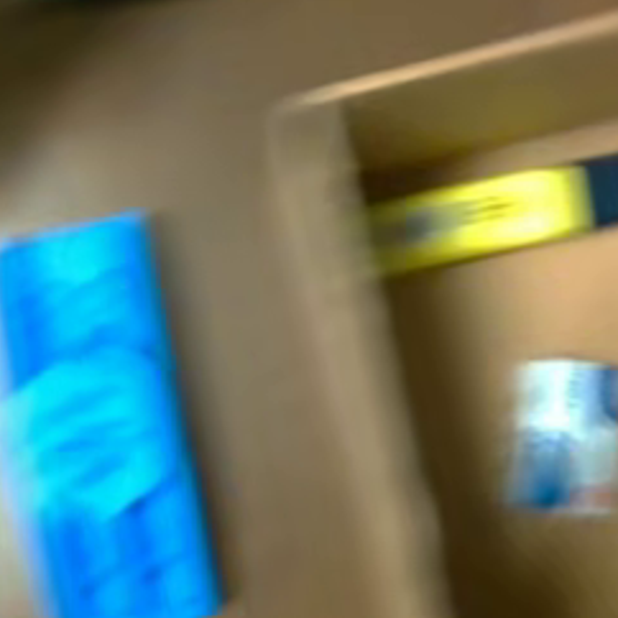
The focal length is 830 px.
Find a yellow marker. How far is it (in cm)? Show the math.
Position in the image: (466, 220)
Endpoints: (375, 241), (587, 194)
Size in the image = sqrt((587 - 375)**2 + (241 - 194)**2) = 217 px
True size ~ 7.3 cm
Distance = focal length * true size / size in the image = 830 * 7.3 / 217 = 27.9 cm
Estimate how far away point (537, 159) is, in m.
0.290
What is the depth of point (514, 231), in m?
0.284
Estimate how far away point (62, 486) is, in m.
0.284
